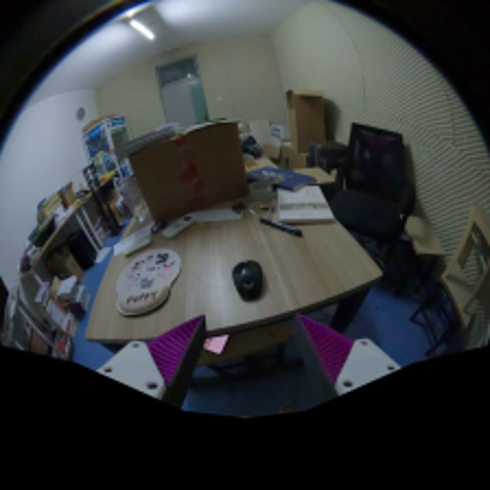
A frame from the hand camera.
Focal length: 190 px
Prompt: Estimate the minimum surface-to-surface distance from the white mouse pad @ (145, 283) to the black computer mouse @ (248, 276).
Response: 0.159 m

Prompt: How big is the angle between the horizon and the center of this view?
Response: 39°

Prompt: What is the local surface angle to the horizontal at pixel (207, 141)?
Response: 89°

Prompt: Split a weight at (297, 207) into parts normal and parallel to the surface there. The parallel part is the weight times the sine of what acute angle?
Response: 1°

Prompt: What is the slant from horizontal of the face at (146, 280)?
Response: 1°

